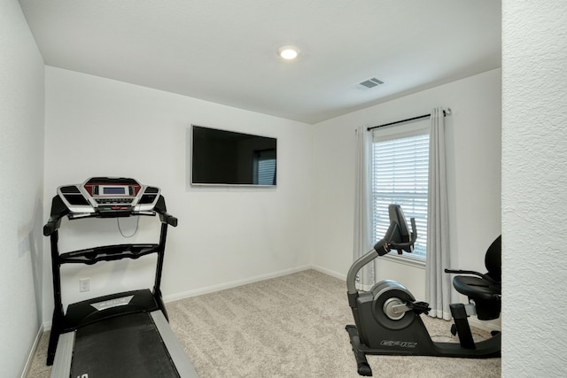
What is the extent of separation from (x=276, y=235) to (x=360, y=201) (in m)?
1.35

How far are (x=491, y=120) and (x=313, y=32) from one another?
6.11ft

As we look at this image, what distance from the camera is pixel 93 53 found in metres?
2.23

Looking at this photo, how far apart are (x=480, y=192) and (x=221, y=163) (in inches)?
112

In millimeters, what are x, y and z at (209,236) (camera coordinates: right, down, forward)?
(-941, 609, 3402)

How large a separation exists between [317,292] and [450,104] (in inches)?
104

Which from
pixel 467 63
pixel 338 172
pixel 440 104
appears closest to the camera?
pixel 467 63

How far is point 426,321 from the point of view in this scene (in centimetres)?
266

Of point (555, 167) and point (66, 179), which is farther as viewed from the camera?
point (66, 179)

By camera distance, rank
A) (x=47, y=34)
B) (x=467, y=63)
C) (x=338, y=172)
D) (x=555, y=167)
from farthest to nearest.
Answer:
(x=338, y=172) > (x=467, y=63) > (x=47, y=34) > (x=555, y=167)

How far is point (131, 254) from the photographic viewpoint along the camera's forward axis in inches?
91.7

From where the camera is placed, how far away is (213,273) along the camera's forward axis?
3.44 m

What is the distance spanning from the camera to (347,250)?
3865 mm

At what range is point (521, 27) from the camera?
64cm

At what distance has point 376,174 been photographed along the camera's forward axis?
3.53 m

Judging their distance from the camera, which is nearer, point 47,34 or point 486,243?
point 47,34

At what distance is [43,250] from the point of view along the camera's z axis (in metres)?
2.41

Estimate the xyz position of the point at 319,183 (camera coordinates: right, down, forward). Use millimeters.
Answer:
(584, -87, 4355)

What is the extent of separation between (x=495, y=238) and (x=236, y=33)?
2.81 metres

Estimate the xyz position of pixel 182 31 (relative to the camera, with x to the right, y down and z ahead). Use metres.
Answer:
(-0.72, -1.13, 1.91)

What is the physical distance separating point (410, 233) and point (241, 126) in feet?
8.21

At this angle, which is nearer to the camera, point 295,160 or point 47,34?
point 47,34

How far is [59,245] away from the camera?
250 centimetres
